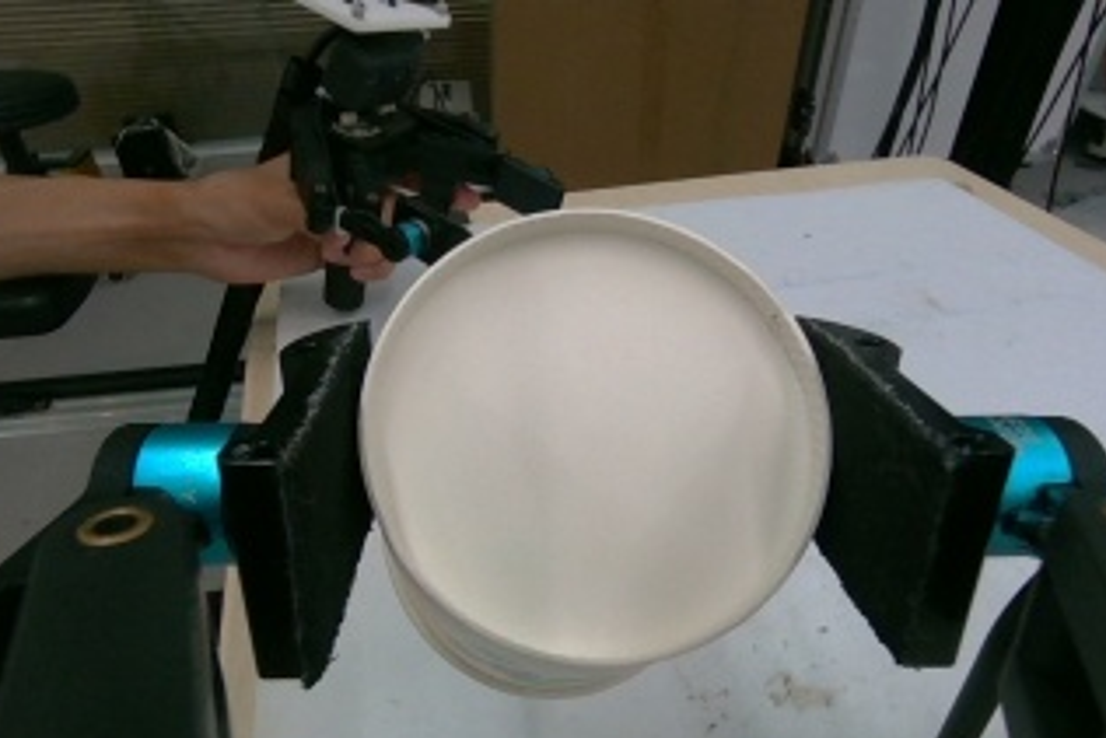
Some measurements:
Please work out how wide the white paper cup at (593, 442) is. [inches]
2.2 inches

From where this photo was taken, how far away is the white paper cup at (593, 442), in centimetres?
9.3 centimetres

